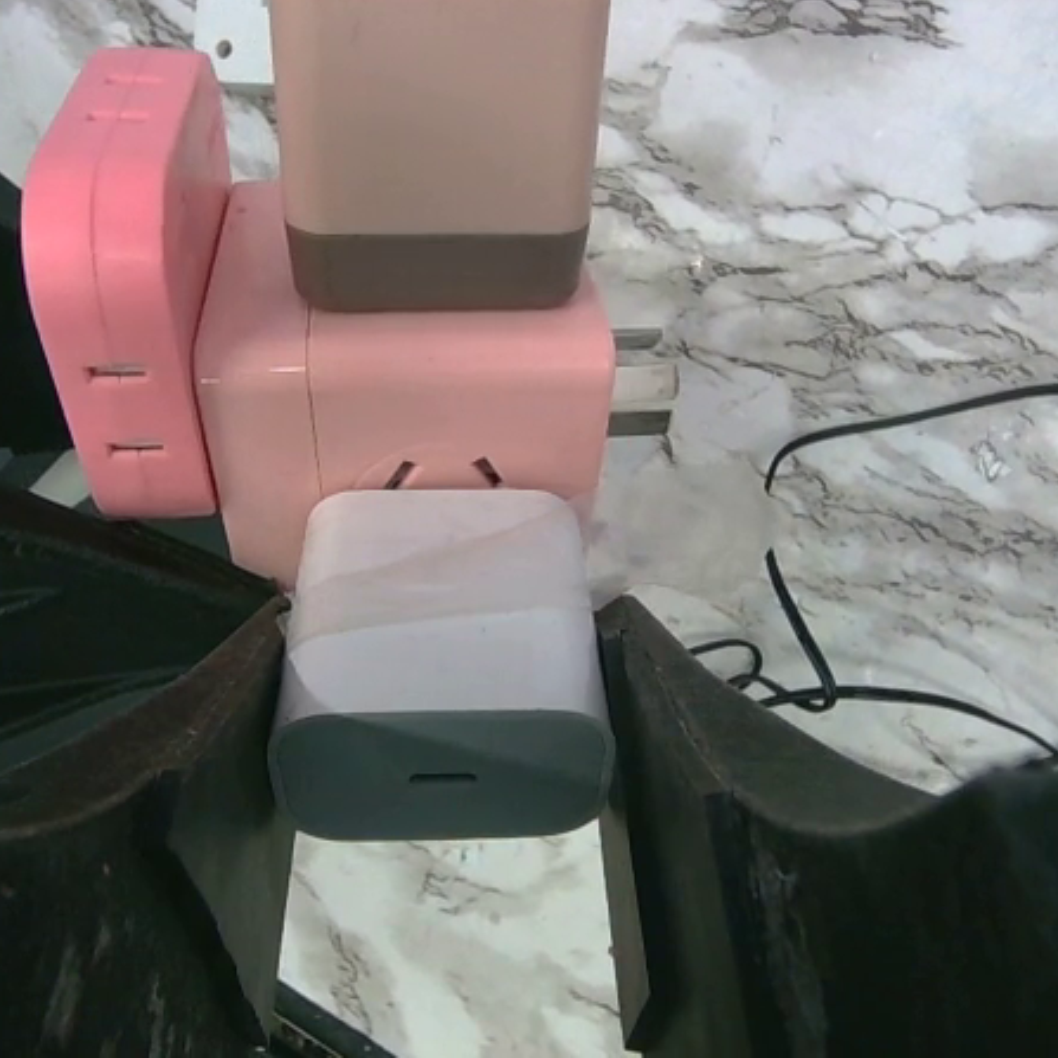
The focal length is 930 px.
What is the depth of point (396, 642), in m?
0.115
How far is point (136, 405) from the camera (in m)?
0.124
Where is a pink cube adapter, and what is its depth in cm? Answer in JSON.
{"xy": [401, 410], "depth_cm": 13.2}
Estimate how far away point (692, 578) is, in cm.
28.9
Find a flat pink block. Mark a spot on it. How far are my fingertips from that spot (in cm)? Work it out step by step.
Where the fingertips would meet: at (465, 618), depth ≈ 14.9 cm
Flat pink block: at (128, 278), depth ≈ 11.3 cm
Ahead = object depth − fingertip depth = 11.3 − 14.9 = -3.6 cm
Right of the fingertips ≈ -4.0 cm
Down from the fingertips ≈ -4.6 cm
Straight-line distance = √(ahead² + right² + down²) = √((-3.6)² + (-4.0)² + (-4.6)²) = 7.1 cm
